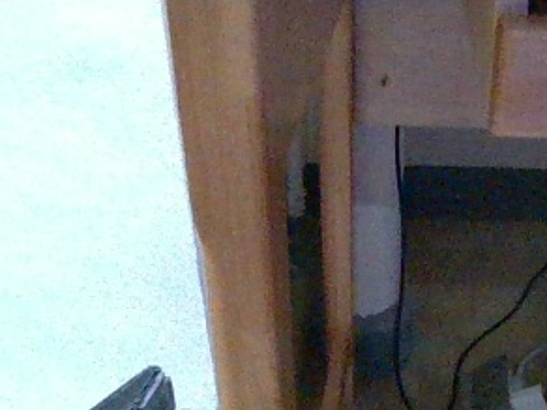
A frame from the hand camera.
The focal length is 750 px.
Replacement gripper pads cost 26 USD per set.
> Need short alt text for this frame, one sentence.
Grainy view of a wooden post beside a bright pale surface, with dark cables in the shadows on the right.
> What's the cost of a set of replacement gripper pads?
26 USD
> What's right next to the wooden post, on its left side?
a bright, pale surface
> Say which is more distant from the camera: the spot at pixel [83, 102] or the desk leg at [244, 311].
spot at pixel [83, 102]
> What's the distance from my viewpoint to the spot at pixel [328, 92]? In inches, please.
29.8
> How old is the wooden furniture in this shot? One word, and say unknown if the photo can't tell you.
Unknown
